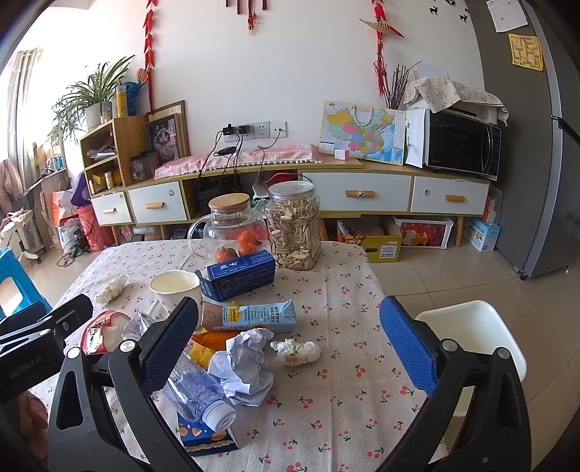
Camera-to-crumpled paper ball located at (247, 359) range?
=> 19.4 centimetres
At what distance from the camera does the tissue wad located at (297, 351) appear?
=> 23.9 centimetres
What distance separates the point at (129, 288) from the tissue wad located at (297, 351)?
=> 38.0 centimetres
Would the point at (276, 45) be farther from the viewpoint than the point at (129, 288)?
=> yes
Determine whether the point at (388, 62) is positioned at a distance of less than 170 centimetres from the camera.
=> yes
The point at (418, 237): more than 160 centimetres from the lens or not?
=> no
Give me the depth of the point at (207, 203).
=> 101.4 centimetres
